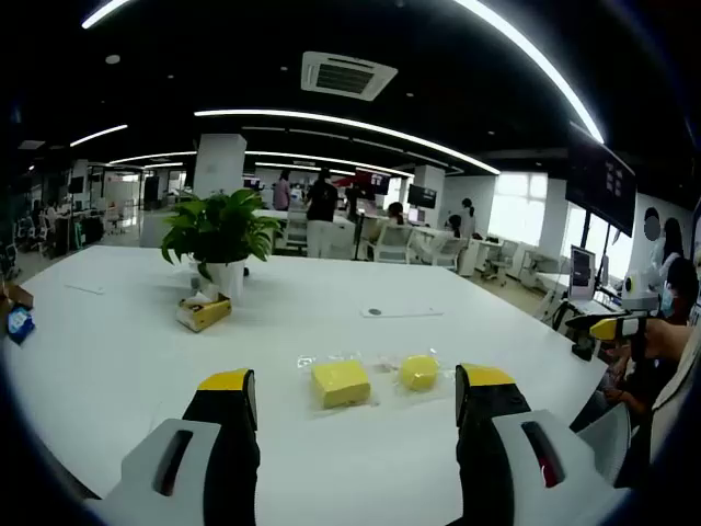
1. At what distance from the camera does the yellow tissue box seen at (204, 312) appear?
Roughly 45 centimeters.
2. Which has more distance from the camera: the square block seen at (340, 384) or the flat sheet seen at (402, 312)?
The flat sheet.
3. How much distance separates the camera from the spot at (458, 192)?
Roughly 635 centimeters.
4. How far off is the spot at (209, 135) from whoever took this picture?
Roughly 398 centimeters.
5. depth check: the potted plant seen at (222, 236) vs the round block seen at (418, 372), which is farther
The potted plant.
